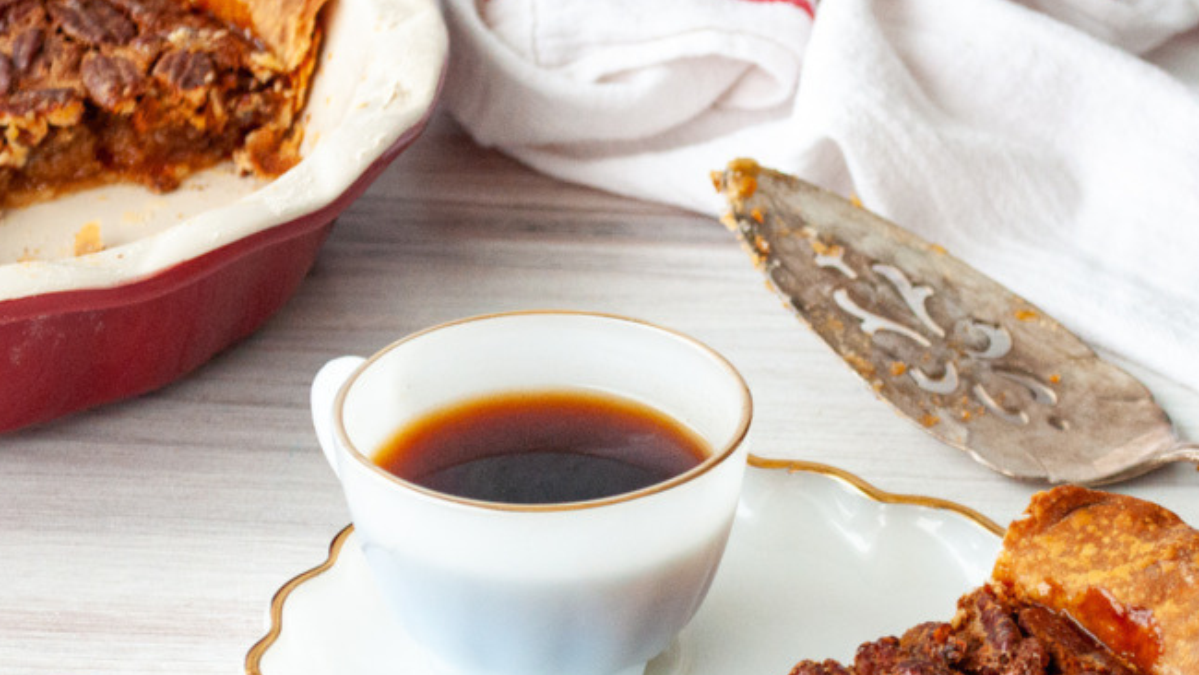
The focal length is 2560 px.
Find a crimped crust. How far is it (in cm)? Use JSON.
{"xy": [1166, 603], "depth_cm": 43.6}
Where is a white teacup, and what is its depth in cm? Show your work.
Position in the image: (541, 556)
Opposite edges: (312, 393), (707, 589)
Size in the image = √((707 − 312)² + (589 − 393)²) = 441 px
Physical size ≈ 7.5 cm
Depth = focal length × physical size / size in the image = 2560 × 7.5 / 441 = 43.5 cm
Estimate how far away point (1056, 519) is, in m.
0.458
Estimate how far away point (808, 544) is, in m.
0.488
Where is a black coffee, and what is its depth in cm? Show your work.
Position in the image: (541, 447)
Opposite edges: (371, 458), (707, 447)
Size in the image = √((707 − 371)² + (458 − 447)²) = 336 px
Physical size ≈ 6.0 cm
Depth = focal length × physical size / size in the image = 2560 × 6.0 / 336 = 45.7 cm
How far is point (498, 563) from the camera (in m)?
0.423
